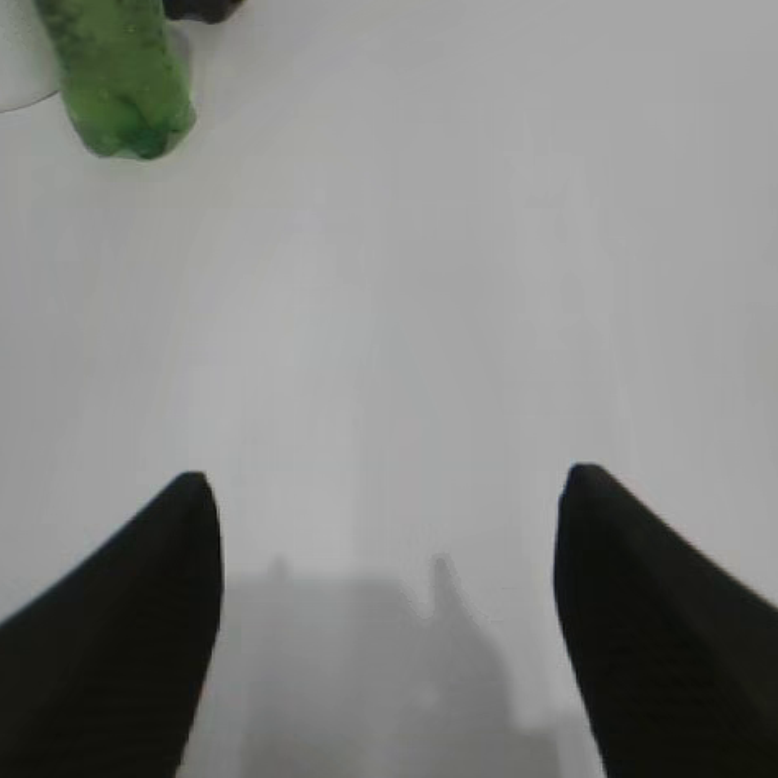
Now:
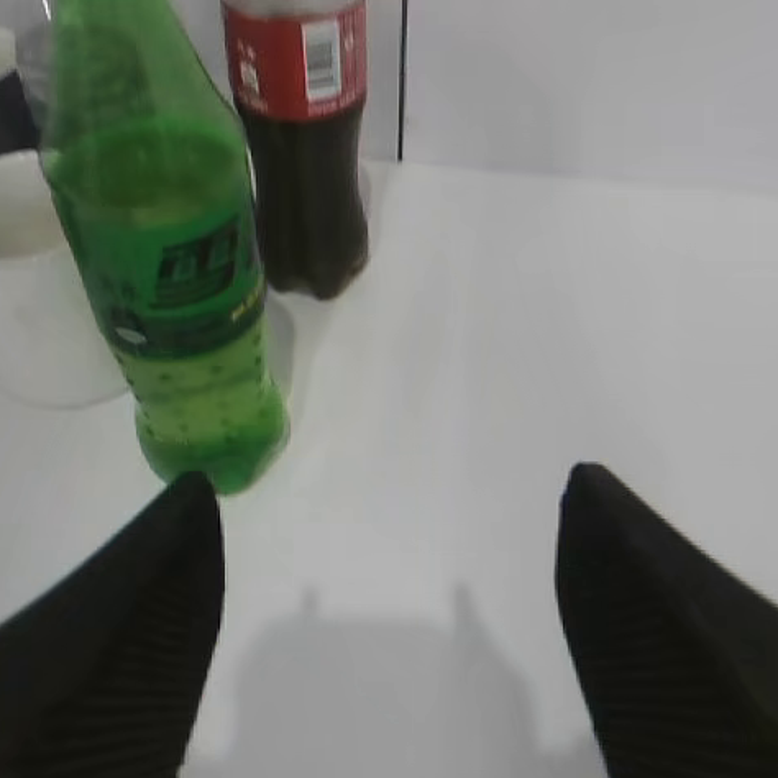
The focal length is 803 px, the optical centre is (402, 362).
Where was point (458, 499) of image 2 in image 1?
[342, 149]
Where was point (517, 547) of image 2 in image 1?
[391, 174]
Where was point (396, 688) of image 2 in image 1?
[302, 263]
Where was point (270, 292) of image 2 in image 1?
[167, 21]
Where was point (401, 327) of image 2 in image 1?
[284, 40]
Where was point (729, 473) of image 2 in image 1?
[556, 114]
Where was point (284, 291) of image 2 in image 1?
[178, 19]
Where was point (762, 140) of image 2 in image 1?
out of view
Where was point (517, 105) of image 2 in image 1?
out of view
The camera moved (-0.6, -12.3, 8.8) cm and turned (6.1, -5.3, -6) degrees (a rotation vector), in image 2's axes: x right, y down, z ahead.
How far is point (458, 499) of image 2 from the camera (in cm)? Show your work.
In image 1: (342, 149)
Lens distortion: small
Without the rotation = (342, 149) rotated by (-6.1, 5.3, 6) degrees = (434, 237)
Shift in y = 237 − 499 = -262 px
Pixels from centre = 237 − 362 = -125 px
Depth = (focal length × move down − pixels from centre × move ahead) / shift = (803 × (-12.3) − (-125) × 8.8) / (-262) = (-9876.9 − (-1100)) / (-262) = -8776.9 / (-262) = 33.5 cm
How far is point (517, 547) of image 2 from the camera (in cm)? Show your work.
In image 1: (391, 174)
Lens distortion: small
Without the rotation = (391, 174) rotated by (-6.1, 5.3, 6) degrees = (480, 265)
Shift in y = 265 − 547 = -282 px
Pixels from centre = 265 − 362 = -97 px
Depth = (focal length × move down − pixels from centre × move ahead) / shift = (803 × (-12.3) − (-97) × 8.8) / (-282) = (-9876.9 − (-853.6)) / (-282) = -9023.3 / (-282) = 32.0 cm
